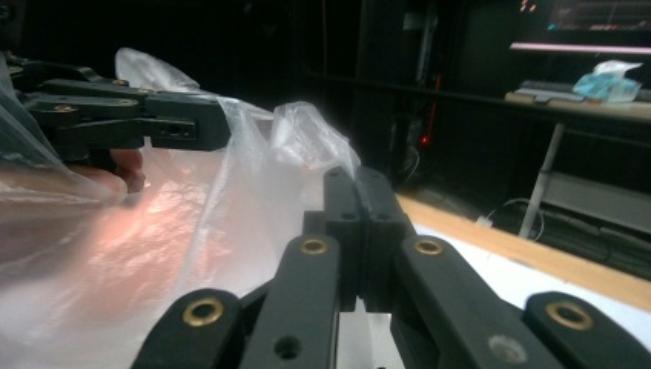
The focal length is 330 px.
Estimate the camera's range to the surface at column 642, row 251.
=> roughly 1.32 metres
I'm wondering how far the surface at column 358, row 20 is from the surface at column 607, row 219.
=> roughly 1.31 metres
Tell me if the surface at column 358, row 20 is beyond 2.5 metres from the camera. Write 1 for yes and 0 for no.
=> 0
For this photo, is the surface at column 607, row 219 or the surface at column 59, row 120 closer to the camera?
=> the surface at column 59, row 120
